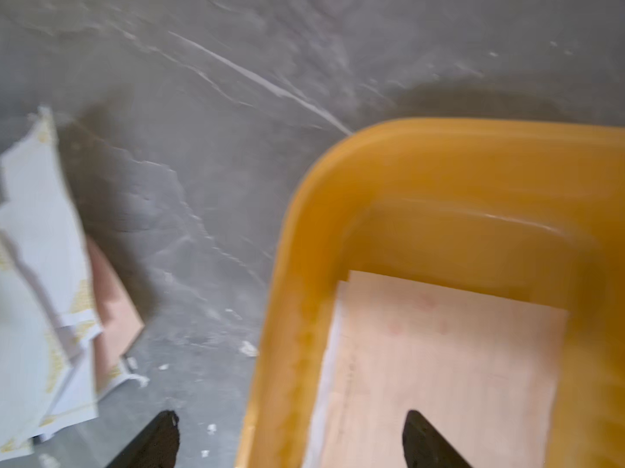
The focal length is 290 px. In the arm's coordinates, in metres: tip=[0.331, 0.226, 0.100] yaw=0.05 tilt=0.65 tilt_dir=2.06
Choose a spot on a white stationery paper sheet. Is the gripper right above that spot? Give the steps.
White stationery paper sheet: at (6, 368)
Going straight down, the gripper lands at: (327, 367)
Offset right in the image ≈ -0.303 m
Offset up in the image ≈ -0.025 m
Image right, in the arm's axes = (cos(yaw), sin(yaw)) = (cos(0.05), sin(0.05)) = (0.999, 0.050)
Image up, in the arm's axes = (-sin(yaw), cos(yaw)) = (-0.050, 0.999)
Move = offset right × image right + offset up × image up = -0.303 × (0.999, 0.050) + (-0.025) × (-0.050, 0.999) = (-0.301, -0.040) m
New position = tip + move = (0.331, 0.226) + (-0.301, -0.040) = (0.030, 0.186) m
Distance to move = √((-0.301)² + (-0.040)²) = 0.304 m
Lined up (within 0.02 m)? 0.304 ≥ 0.02, so no
